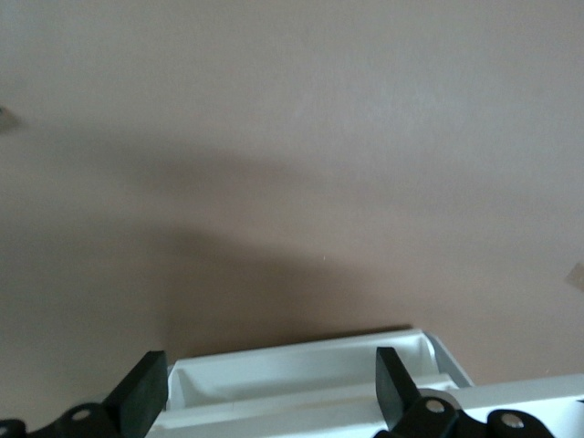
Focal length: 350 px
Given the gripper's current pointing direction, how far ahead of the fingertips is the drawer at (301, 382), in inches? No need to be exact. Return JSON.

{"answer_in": 7}

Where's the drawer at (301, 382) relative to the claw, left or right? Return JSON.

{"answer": "right"}

